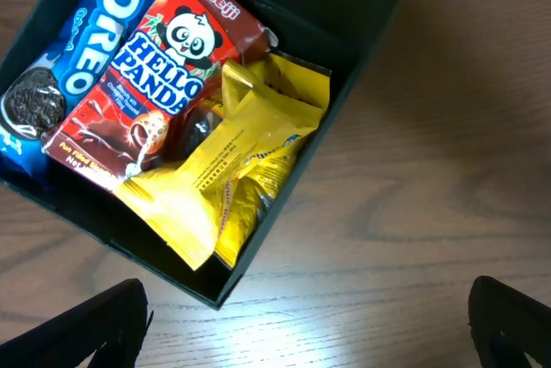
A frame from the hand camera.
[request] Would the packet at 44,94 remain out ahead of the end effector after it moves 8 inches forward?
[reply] No.
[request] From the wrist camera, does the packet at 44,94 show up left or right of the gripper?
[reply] left
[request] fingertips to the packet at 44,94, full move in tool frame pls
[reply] Left 6.2 inches; up 1.4 inches; forward 5.1 inches.
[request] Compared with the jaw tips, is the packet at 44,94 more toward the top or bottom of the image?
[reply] Top.
